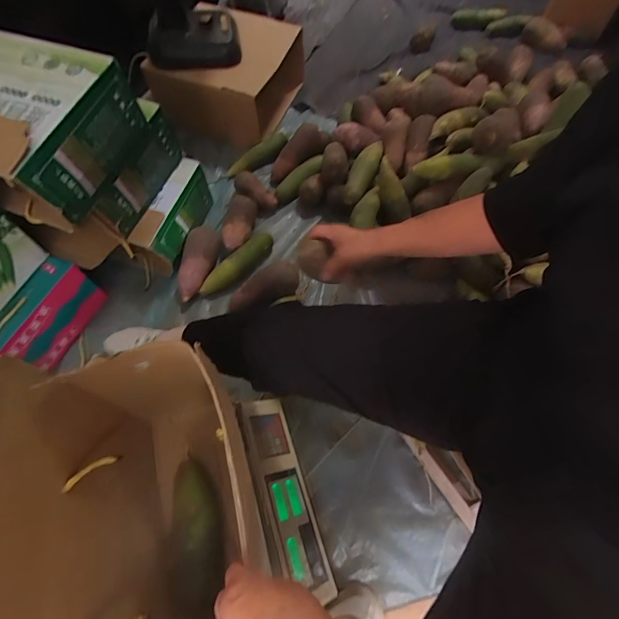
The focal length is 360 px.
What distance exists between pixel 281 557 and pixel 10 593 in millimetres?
371

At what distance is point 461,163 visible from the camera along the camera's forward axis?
81.1 cm

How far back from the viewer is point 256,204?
94.3cm

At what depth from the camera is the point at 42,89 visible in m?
0.585

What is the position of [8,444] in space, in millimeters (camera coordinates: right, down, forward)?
(-258, 116, 307)

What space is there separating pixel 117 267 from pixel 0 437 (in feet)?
2.131

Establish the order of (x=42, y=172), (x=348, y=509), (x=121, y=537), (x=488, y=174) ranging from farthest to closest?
1. (x=488, y=174)
2. (x=348, y=509)
3. (x=42, y=172)
4. (x=121, y=537)

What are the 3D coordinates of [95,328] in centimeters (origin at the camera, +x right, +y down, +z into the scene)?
(-48.3, 4.2, 80.5)

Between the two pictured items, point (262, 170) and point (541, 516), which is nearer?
point (541, 516)

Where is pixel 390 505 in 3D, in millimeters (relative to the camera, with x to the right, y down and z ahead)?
(149, 359, 653)

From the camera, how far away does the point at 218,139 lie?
1.143 meters

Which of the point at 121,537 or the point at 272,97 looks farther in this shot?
the point at 272,97

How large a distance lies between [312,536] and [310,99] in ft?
4.038

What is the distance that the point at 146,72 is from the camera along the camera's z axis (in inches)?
40.16

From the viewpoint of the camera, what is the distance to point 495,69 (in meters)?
1.096

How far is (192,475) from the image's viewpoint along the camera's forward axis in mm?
548

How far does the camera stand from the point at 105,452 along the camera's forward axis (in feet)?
1.515

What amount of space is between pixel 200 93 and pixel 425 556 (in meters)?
1.167

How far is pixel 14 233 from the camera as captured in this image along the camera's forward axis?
671mm

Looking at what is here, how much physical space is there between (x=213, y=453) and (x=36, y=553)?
281 millimetres

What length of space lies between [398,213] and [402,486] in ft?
1.925

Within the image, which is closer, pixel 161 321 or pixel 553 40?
pixel 161 321

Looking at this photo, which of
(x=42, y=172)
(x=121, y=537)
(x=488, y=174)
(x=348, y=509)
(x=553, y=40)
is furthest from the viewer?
(x=553, y=40)
